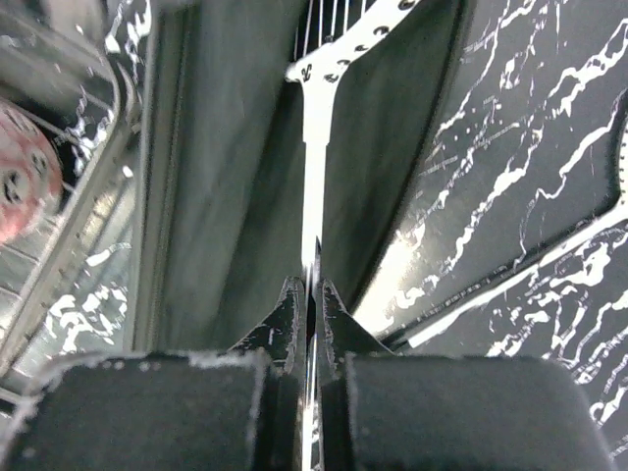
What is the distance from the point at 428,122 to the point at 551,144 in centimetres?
10.5

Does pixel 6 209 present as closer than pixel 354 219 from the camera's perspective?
Yes

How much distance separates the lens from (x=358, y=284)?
1.051 feet

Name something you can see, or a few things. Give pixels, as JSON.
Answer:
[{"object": "racket", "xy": [316, 147]}]

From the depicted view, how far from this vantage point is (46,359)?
0.313 metres

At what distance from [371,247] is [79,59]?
243mm

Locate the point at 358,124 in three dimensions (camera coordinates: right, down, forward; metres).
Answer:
(0.030, -0.084, 0.279)

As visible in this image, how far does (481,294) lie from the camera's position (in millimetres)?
336

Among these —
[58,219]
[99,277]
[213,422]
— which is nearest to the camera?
[213,422]

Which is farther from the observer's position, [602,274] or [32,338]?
[602,274]

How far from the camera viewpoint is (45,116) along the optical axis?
257 mm

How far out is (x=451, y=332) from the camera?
345 mm

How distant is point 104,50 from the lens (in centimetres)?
24.9

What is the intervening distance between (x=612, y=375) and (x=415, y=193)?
29.0cm

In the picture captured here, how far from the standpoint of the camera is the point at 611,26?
278 millimetres

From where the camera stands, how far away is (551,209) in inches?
12.52

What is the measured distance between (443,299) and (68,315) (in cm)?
30.9

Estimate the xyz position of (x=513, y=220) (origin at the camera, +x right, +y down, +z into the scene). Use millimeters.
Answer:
(163, -16, 318)
